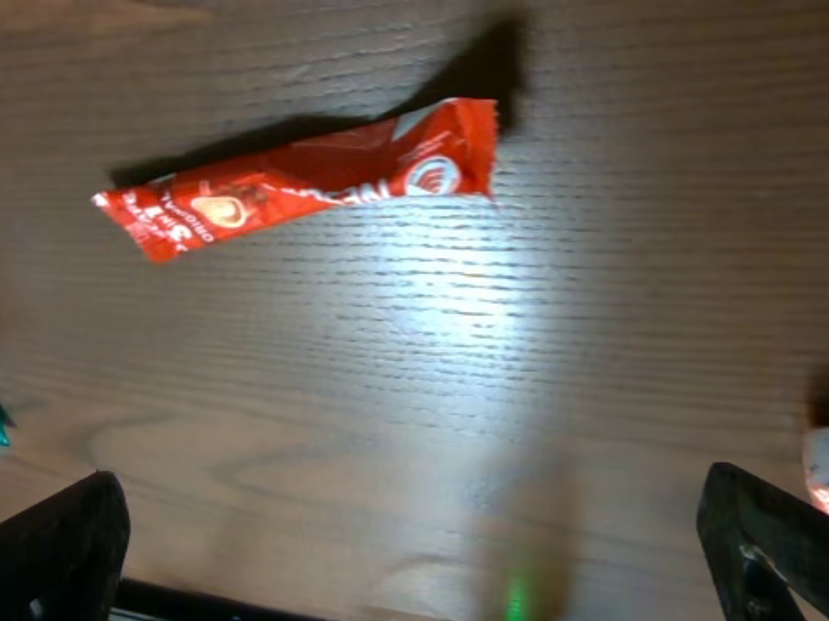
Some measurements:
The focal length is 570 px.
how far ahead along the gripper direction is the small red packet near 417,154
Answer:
7.8 cm.
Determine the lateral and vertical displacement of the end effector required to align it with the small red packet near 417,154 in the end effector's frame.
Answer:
Right by 0.3 cm, up by 4.7 cm.
